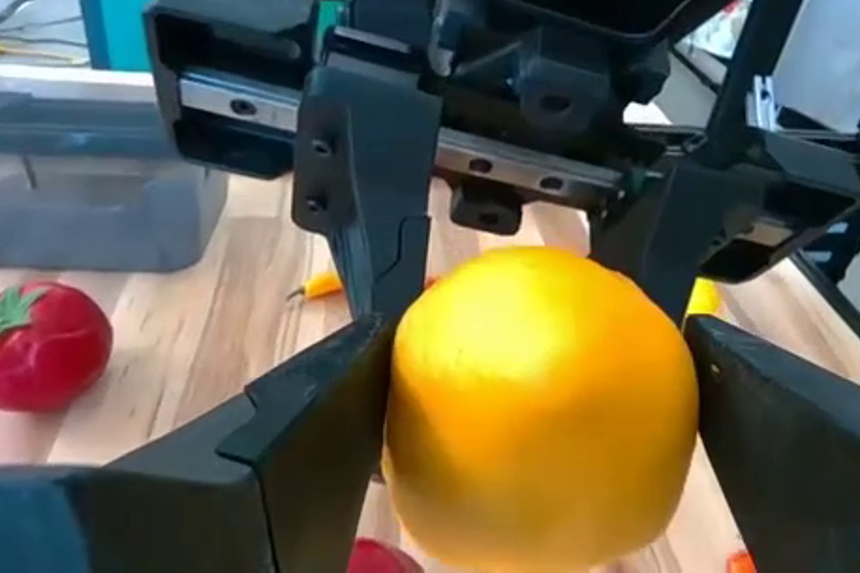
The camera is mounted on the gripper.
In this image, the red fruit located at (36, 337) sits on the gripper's left.
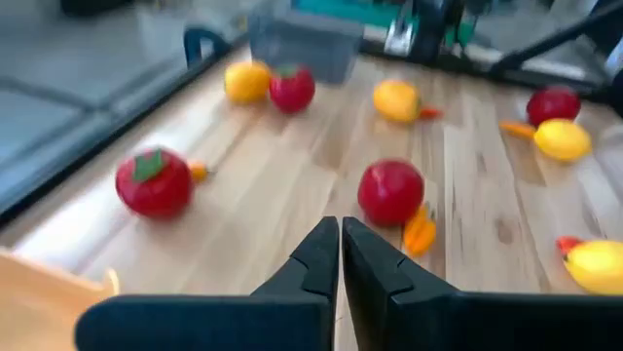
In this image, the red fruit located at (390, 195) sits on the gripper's right.
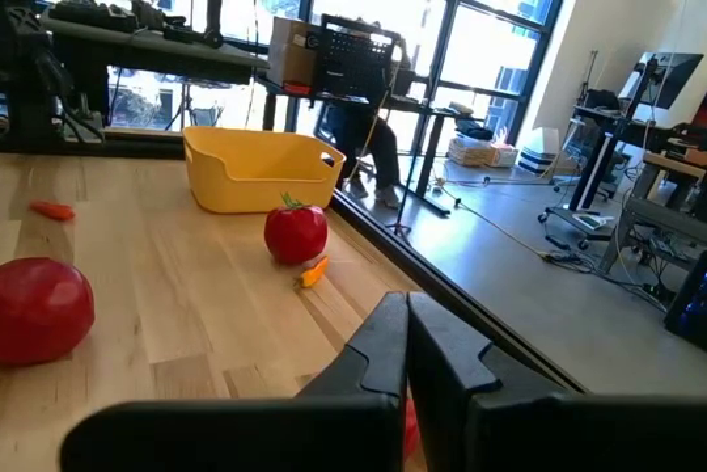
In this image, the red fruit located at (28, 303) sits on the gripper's left.
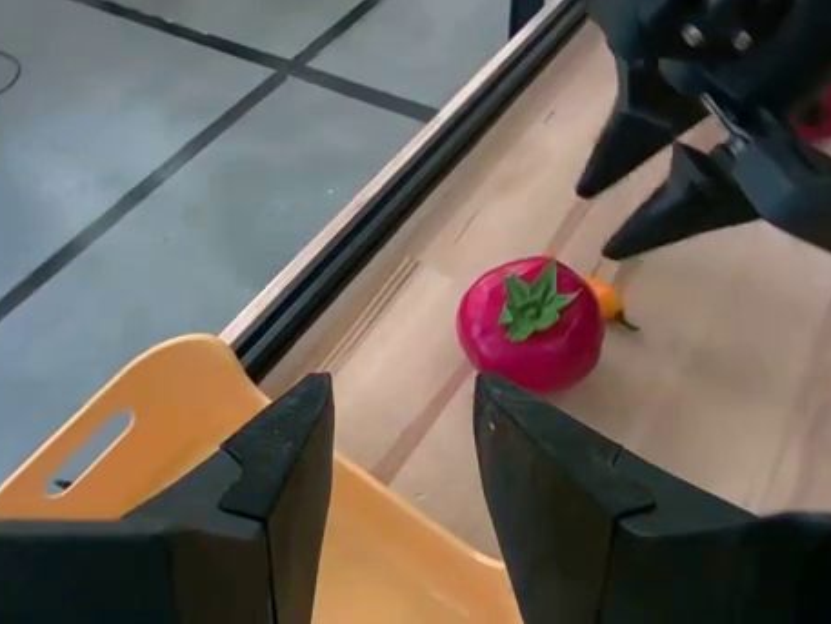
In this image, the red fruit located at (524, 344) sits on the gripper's right.
